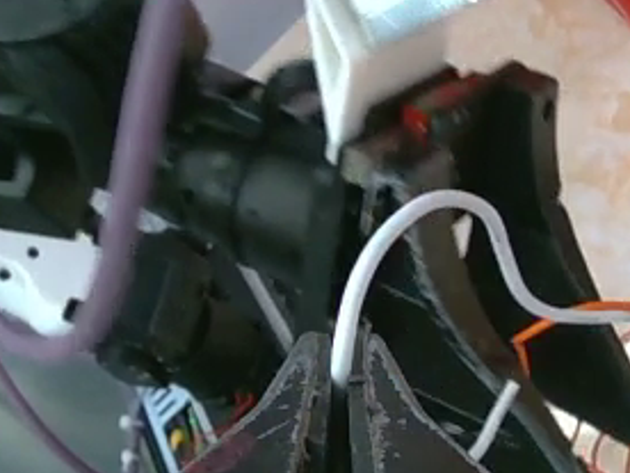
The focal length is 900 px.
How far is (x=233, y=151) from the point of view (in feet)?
0.890

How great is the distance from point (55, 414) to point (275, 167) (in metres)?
0.535

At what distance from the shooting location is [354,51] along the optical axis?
0.703ft

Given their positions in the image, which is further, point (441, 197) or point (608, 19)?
point (608, 19)

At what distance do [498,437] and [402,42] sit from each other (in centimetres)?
10.8

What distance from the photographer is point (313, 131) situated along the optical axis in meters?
0.268

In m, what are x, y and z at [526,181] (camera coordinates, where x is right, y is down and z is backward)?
(0.064, -0.017, -0.269)

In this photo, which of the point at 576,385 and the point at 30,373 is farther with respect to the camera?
the point at 30,373

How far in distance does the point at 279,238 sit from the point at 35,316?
0.275 metres

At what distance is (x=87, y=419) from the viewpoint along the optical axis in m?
0.708

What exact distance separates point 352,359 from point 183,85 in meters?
0.153

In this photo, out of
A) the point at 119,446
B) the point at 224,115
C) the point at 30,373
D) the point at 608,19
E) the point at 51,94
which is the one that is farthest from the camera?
the point at 30,373

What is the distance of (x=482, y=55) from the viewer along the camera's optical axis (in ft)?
2.081

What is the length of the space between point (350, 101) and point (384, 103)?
1.5cm

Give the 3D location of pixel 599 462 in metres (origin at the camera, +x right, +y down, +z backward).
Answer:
(0.148, 0.117, -0.457)

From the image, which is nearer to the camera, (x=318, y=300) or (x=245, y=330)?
(x=318, y=300)

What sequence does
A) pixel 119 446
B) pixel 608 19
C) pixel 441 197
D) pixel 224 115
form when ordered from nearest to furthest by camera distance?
pixel 441 197 → pixel 224 115 → pixel 608 19 → pixel 119 446

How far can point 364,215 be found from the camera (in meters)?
0.237

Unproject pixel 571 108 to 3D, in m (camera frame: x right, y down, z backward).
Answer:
(0.165, -0.082, -0.567)

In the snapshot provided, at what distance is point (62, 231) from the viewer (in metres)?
0.318

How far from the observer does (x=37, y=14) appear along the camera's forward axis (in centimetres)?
22.5

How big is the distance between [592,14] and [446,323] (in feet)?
1.417

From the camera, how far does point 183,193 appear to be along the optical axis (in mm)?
280
